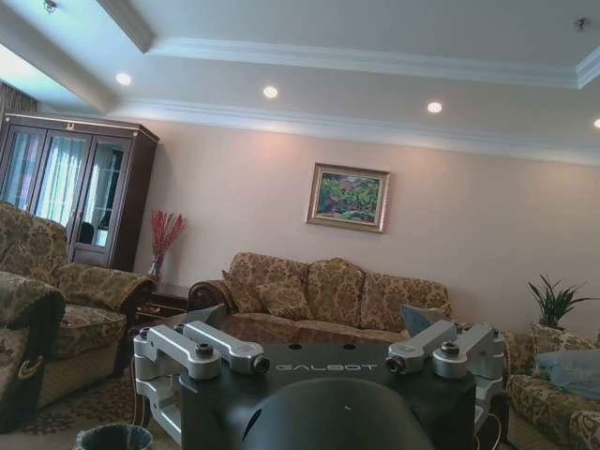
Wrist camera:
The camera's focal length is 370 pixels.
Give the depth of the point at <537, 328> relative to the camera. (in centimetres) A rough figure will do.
About 227 centimetres.
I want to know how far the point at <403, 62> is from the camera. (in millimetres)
About 2900 millimetres.
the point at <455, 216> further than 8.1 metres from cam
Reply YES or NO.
NO.
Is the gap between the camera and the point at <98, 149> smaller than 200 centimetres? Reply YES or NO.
NO.
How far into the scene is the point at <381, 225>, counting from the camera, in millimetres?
About 3776 millimetres.
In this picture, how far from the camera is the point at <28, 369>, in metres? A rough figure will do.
About 1.64 metres.
